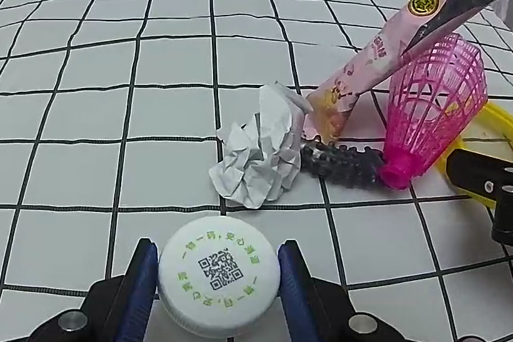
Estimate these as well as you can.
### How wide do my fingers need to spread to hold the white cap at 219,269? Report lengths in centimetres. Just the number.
3.8

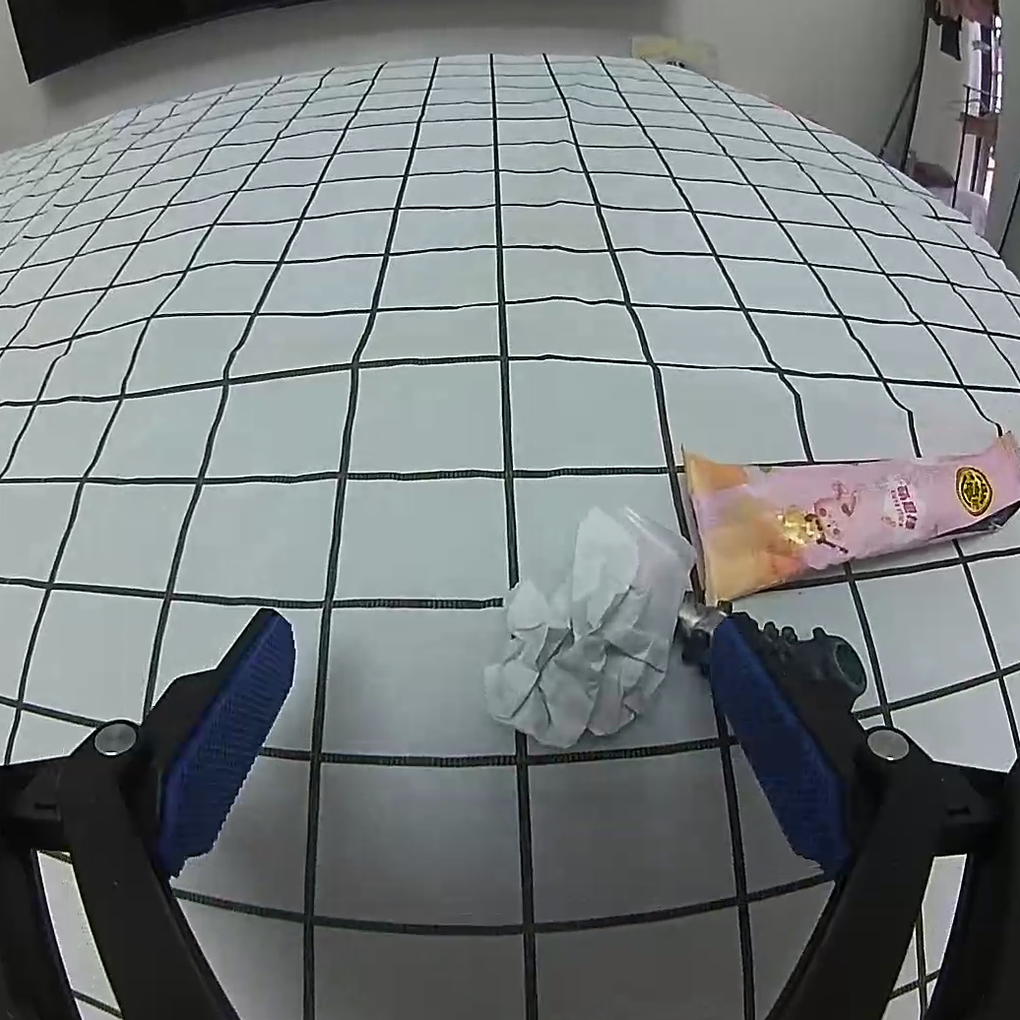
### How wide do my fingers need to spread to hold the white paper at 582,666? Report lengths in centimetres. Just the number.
3.6

